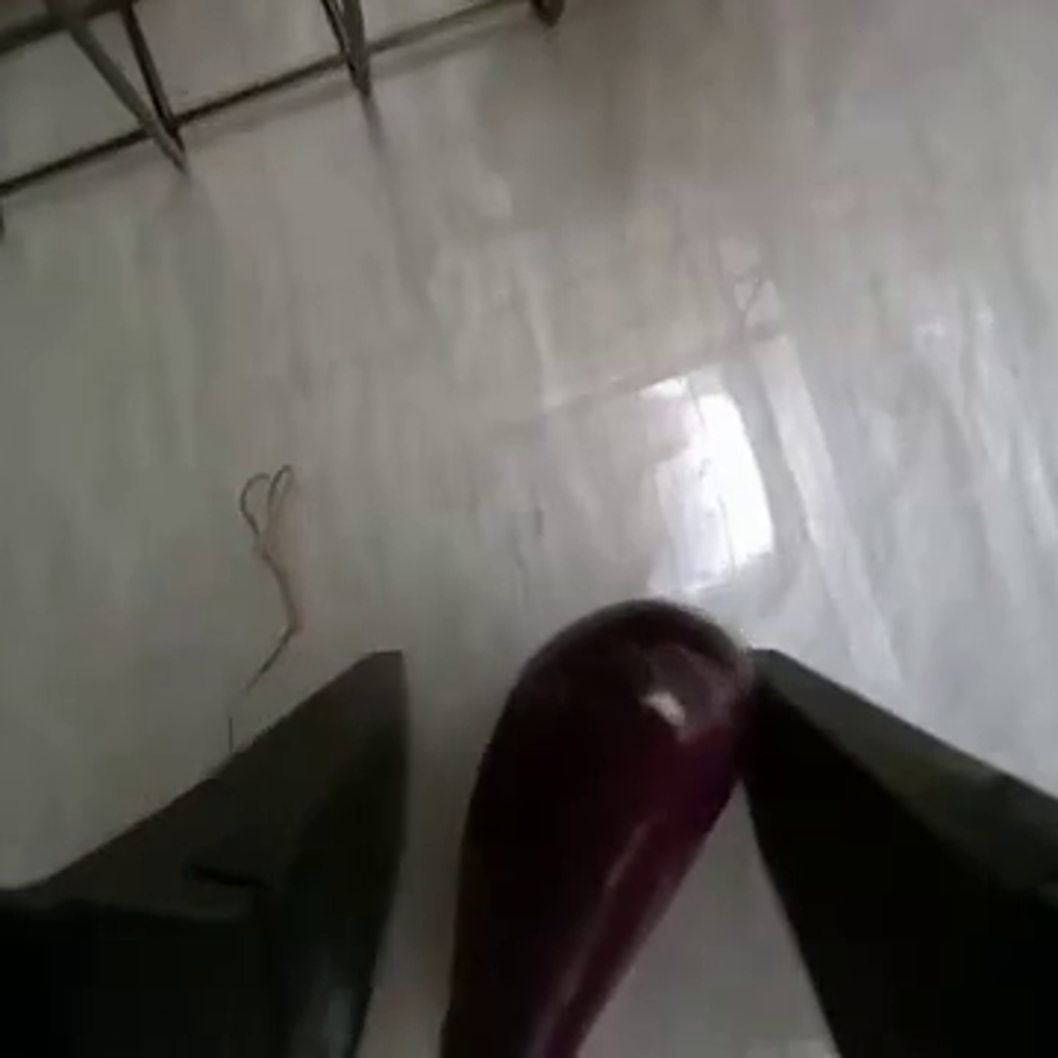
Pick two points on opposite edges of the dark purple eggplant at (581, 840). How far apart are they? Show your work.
Real size ~ 2.3 cm
Endpoints: (476, 782), (674, 892)
Apparent size = sqrt((674 - 476)**2 + (892 - 782)**2) = 227 px
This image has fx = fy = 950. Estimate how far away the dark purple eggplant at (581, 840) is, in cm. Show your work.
Distance from the camera = focal length * real size / apparent size = 950 * 2.3 / 227 = 9.6 cm
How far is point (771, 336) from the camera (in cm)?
12.0
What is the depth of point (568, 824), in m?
0.09
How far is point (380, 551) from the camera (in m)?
0.12
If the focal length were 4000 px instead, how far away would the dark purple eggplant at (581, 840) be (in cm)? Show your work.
Distance from the camera = focal length * real size / apparent size = 4000 * 2.3 / 227 = 40.5 cm
